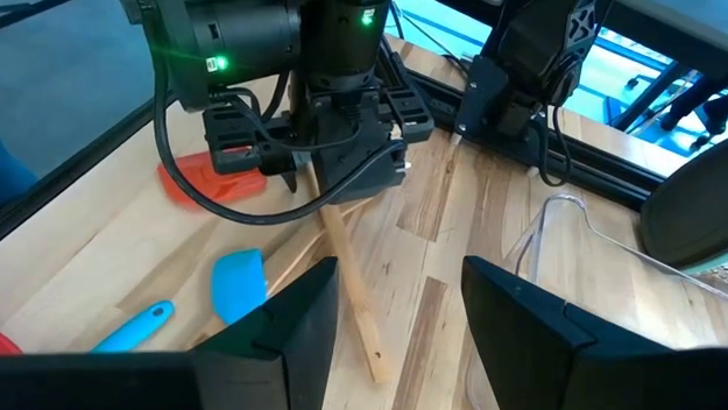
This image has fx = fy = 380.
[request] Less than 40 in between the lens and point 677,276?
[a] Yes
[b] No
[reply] a
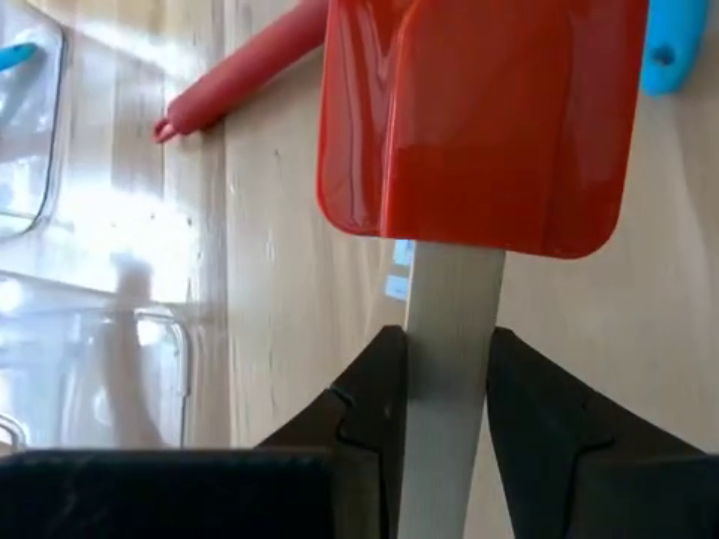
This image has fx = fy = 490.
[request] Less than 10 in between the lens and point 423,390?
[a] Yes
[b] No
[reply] a
